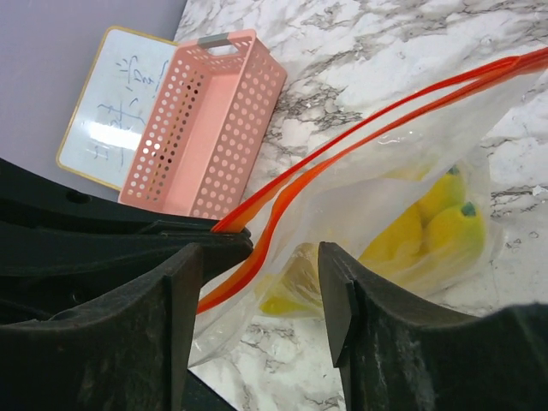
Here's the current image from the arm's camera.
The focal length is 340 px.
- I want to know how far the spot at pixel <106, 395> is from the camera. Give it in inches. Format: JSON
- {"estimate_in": 2.6}
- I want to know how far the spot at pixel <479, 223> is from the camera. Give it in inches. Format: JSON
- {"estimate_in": 10.5}
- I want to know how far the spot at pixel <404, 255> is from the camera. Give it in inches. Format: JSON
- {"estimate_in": 11.4}
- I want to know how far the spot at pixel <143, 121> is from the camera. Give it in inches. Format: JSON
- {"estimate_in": 24.8}
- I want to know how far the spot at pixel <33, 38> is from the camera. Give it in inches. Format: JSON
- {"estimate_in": 24.4}
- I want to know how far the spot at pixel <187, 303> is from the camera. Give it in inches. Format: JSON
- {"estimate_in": 4.6}
